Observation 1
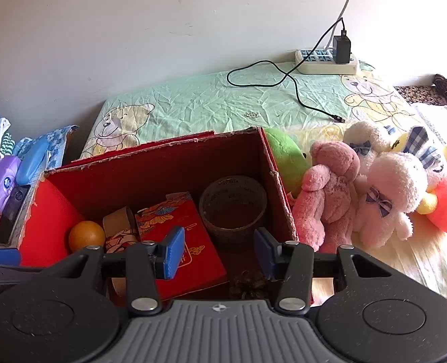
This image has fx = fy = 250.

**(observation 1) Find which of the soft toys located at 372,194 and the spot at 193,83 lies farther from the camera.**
the spot at 193,83

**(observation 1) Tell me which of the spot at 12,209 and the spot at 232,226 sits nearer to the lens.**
the spot at 232,226

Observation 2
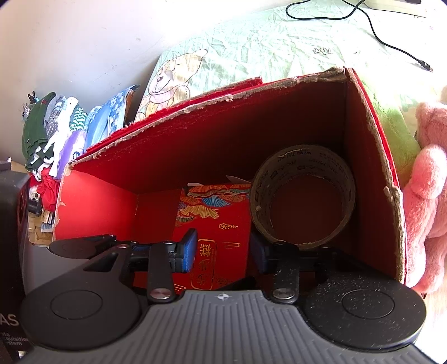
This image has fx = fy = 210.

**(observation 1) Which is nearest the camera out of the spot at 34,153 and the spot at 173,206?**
the spot at 173,206

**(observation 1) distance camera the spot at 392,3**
about 18.1 inches

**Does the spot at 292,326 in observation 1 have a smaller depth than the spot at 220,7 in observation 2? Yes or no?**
yes

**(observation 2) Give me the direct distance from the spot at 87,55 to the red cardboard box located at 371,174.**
about 28.3 inches

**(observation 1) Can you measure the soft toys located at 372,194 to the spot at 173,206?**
about 9.8 inches

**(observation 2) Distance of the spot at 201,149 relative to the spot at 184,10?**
about 17.0 inches

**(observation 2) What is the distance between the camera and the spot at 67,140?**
about 17.9 inches

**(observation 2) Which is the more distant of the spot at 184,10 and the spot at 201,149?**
the spot at 184,10

